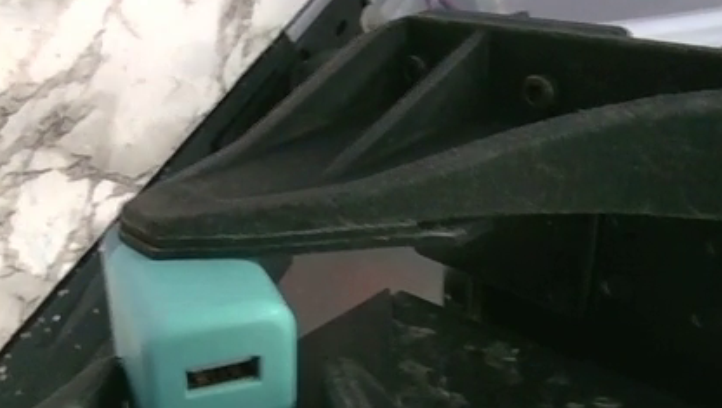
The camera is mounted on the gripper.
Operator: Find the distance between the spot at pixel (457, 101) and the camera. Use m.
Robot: I'd say 0.155 m.
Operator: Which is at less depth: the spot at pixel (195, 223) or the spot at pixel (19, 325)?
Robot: The closer one is the spot at pixel (195, 223).
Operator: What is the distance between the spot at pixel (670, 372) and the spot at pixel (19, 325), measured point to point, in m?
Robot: Roughly 0.314 m in a straight line.
